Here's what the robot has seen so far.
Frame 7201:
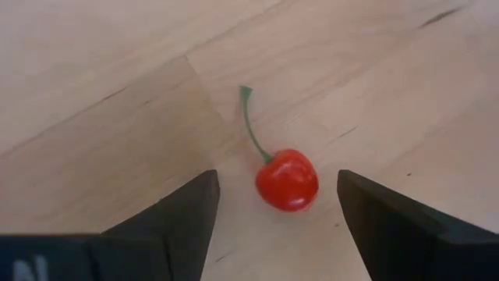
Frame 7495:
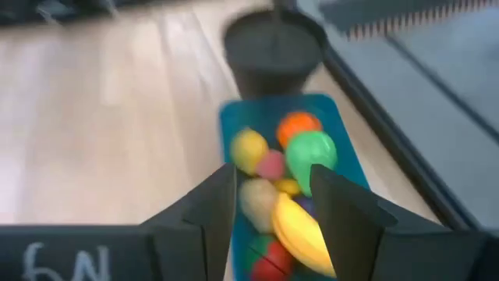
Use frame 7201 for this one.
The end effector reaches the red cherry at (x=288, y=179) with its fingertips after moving 0.5 cm right, 0.7 cm up and 1.1 cm back.
